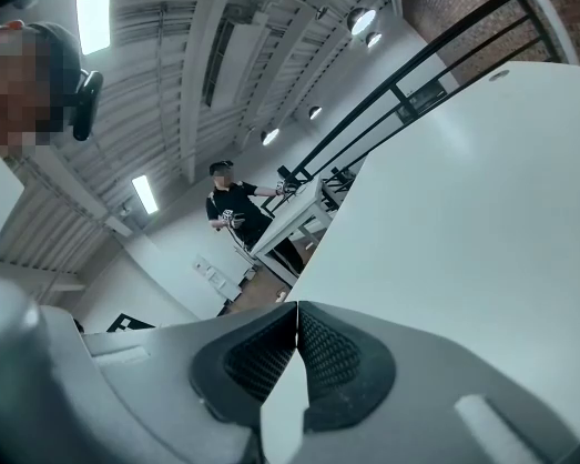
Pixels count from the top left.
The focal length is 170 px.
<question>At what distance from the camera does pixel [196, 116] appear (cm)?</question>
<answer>Maybe 208.6 centimeters.</answer>
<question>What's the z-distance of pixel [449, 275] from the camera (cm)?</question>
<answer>Around 10.5 centimeters.</answer>
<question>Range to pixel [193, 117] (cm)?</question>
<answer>That's 205.3 centimeters.</answer>
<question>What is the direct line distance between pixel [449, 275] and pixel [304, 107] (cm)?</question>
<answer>It's about 643.5 centimeters.</answer>
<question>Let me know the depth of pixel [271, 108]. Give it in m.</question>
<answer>That's 4.196 meters.</answer>
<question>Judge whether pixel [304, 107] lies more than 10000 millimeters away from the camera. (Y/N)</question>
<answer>N</answer>
